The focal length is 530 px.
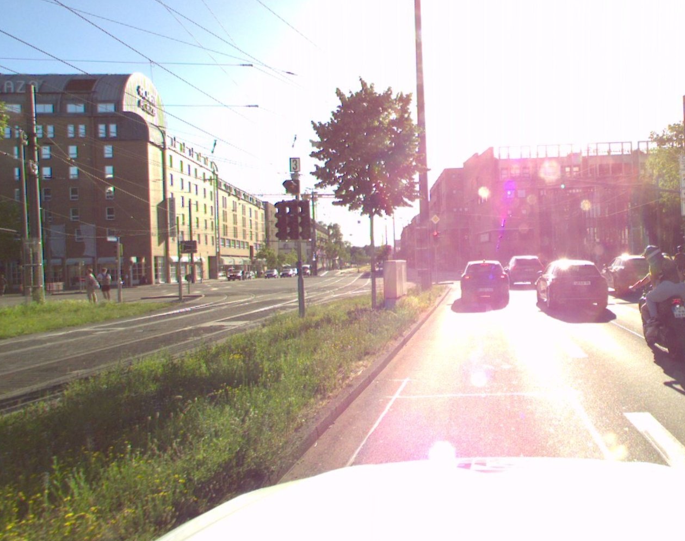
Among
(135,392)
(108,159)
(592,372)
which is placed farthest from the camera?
(108,159)

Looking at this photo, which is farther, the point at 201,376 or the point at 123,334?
the point at 123,334

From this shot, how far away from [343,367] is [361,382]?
1.03m

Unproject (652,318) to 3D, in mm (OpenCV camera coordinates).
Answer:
(4620, 735, 7049)

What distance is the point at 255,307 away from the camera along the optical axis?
23904 mm

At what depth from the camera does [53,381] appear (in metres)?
9.82

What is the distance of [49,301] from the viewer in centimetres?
2777

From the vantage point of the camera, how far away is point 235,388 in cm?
642

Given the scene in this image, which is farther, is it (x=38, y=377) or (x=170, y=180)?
(x=170, y=180)

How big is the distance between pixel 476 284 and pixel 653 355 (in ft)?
34.1

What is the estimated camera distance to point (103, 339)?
49.9 ft

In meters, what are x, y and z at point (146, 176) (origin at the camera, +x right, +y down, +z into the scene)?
(-24.55, -12.53, 80.64)

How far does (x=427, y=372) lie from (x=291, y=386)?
193cm

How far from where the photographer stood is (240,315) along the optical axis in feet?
67.7

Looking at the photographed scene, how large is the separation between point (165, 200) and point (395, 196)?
77.1 meters

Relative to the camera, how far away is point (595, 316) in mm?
12031

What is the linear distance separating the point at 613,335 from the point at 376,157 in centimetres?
733

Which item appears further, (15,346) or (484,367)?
(15,346)

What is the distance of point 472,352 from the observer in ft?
27.2

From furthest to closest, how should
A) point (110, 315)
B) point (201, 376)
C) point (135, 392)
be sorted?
point (110, 315) > point (201, 376) > point (135, 392)

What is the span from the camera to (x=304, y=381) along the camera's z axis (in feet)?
20.7

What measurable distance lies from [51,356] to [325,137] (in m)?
7.26

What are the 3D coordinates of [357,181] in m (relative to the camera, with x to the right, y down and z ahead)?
(0.48, -2.17, 13.50)
